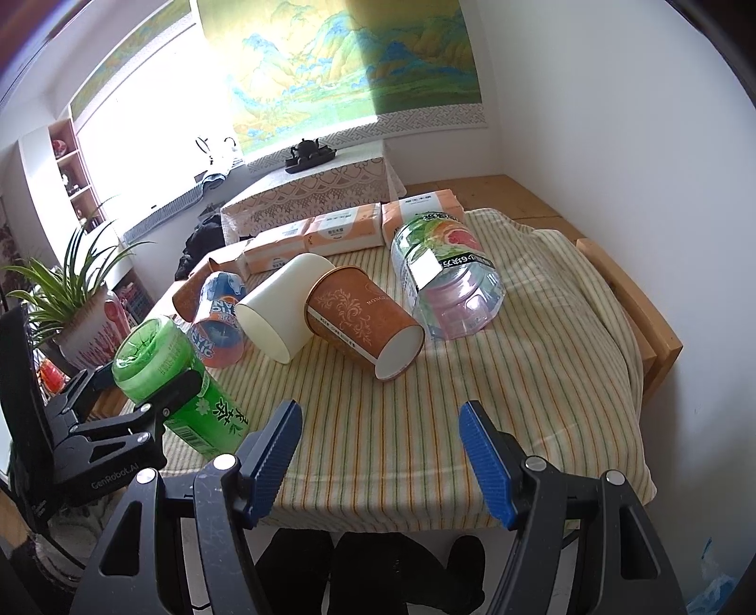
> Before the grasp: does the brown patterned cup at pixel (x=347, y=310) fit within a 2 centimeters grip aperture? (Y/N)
N.
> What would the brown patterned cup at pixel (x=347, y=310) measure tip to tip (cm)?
10.3 centimeters.
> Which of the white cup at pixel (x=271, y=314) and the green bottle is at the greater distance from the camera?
The white cup.
